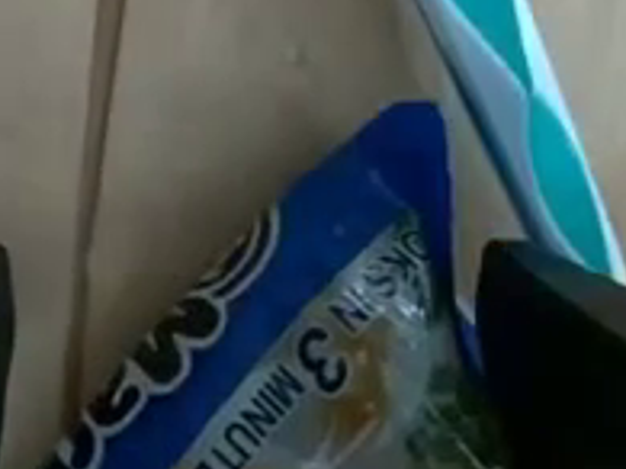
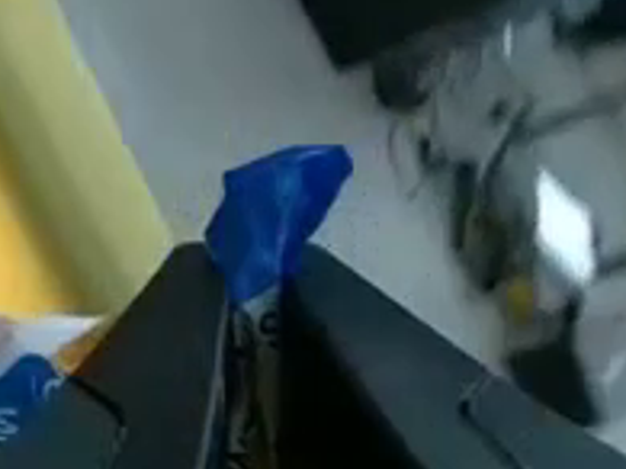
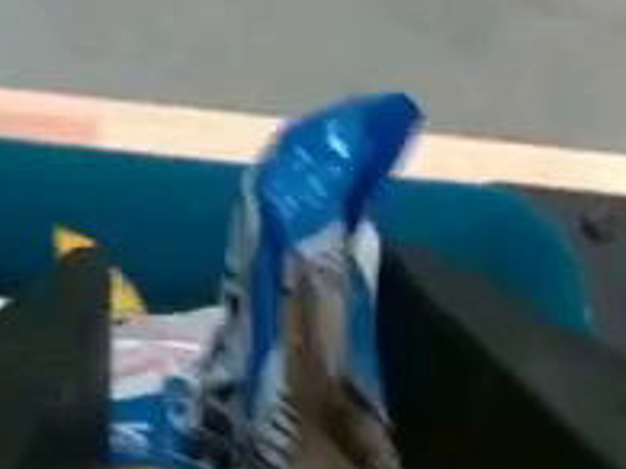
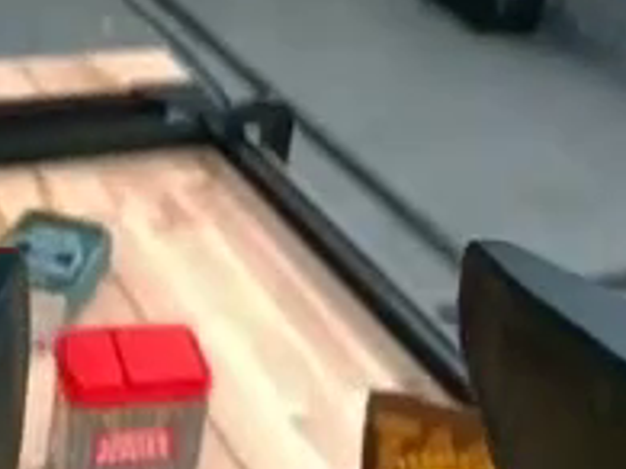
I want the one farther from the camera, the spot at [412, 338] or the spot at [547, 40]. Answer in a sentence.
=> Of the spot at [412, 338] and the spot at [547, 40], the one sitting further away is the spot at [547, 40].
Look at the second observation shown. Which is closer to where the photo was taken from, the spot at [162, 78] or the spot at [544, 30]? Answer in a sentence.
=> Comparing how far the spot at [162, 78] and the spot at [544, 30] are from the camera, the nearer is the spot at [162, 78].
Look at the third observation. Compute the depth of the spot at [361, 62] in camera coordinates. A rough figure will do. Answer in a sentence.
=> The spot at [361, 62] lies at roughly 145 cm from the camera.
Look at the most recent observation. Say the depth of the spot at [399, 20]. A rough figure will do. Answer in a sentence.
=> The spot at [399, 20] lies at roughly 367 cm from the camera.
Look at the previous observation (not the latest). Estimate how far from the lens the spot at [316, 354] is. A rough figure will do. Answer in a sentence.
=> From the look of it, the spot at [316, 354] is 13 cm from the camera.
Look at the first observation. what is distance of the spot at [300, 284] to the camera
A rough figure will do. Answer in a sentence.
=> The estimated depth of the spot at [300, 284] from the camera is 10 cm.
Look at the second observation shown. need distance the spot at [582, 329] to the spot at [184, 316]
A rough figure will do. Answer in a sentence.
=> The segment joining the spot at [582, 329] and the spot at [184, 316] has a length of 328 cm.
